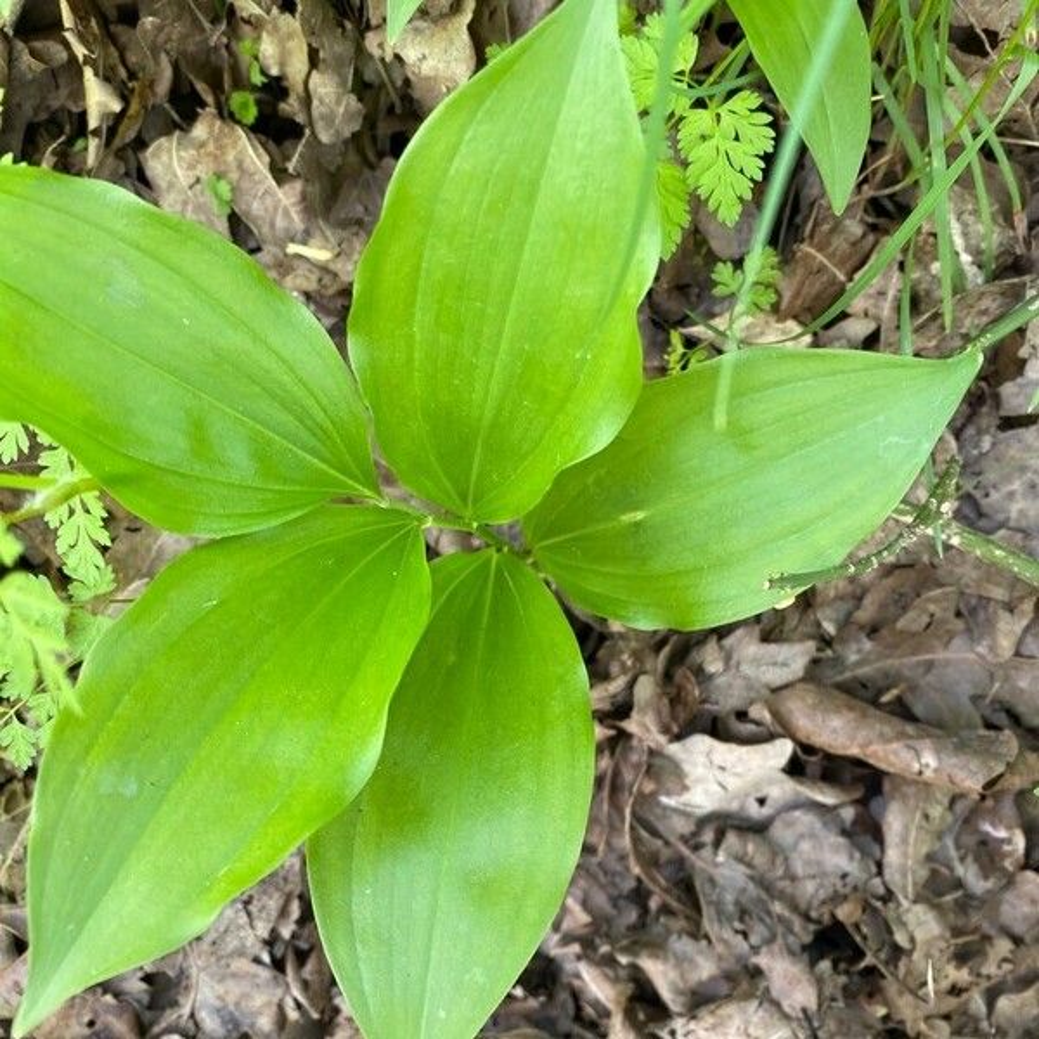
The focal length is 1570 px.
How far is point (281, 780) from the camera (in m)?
0.307
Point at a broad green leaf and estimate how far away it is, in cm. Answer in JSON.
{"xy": [215, 735], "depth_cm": 31.0}
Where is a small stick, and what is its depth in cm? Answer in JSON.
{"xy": [892, 548], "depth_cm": 33.9}
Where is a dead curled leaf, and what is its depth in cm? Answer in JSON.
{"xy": [892, 738], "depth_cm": 40.1}
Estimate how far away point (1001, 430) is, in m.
0.402
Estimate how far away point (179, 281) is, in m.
0.311
